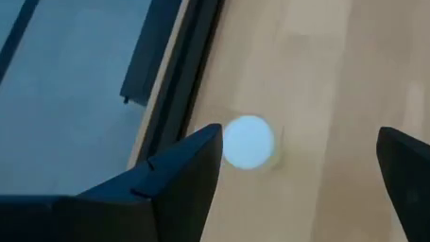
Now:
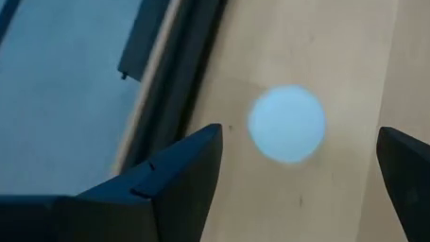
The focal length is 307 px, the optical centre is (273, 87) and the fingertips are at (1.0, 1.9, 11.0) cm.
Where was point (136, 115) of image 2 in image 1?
[143, 132]
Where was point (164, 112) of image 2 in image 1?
[163, 134]
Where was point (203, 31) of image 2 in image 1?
[192, 69]
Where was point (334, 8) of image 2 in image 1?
[294, 48]
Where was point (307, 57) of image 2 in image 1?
[273, 87]
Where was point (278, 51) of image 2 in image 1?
[251, 83]
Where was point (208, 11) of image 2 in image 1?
[196, 53]
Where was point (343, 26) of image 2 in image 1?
[300, 63]
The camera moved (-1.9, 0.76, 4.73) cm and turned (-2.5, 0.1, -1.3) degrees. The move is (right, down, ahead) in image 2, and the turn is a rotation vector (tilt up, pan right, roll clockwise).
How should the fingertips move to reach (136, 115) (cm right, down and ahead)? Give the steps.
In image 1: (143, 132)
Lens distortion: small
With the camera's turn undone = (143, 132) rotated by (2.5, -0.1, 1.3) degrees = (142, 115)
Disparity in x = 142 − 136 = 6 px, too small to triangulate
Depth ≈ 15.9 cm
Right of the camera = (x − centre x) × depth ÷ focal length = (136 − 273) × 15.9 ÷ 307 = -7.1 cm
Down from the camera = (y − centre y) × depth ÷ focal length = (115 − 87) × 15.9 ÷ 307 = 1.5 cm
From the fingertips = (right, down, depth) − fingertips = (-7.1, 1.5, 15.9) − (1.0, 1.9, 11.0) = (-8.1, -0.4, 4.9) cm
Is that point where the fingertips would close? no
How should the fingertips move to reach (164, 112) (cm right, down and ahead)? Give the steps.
In image 1: (163, 134)
Lens distortion: small
With the camera's turn undone = (163, 134) rotated by (2.5, -0.1, 1.3) degrees = (162, 118)
Disparity in y = 118 − 112 = 6 px, too small to triangulate
Depth ≈ 15.7 cm
Right of the camera = (x − centre x) × depth ÷ focal length = (164 − 273) × 15.7 ÷ 307 = -5.6 cm
Down from the camera = (y − centre y) × depth ÷ focal length = (112 − 87) × 15.7 ÷ 307 = 1.3 cm
From the fingertips = (right, down, depth) − fingertips = (-5.6, 1.3, 15.7) − (1.0, 1.9, 11.0) = (-6.6, -0.6, 4.7) cm
Is that point where the fingertips would close? no
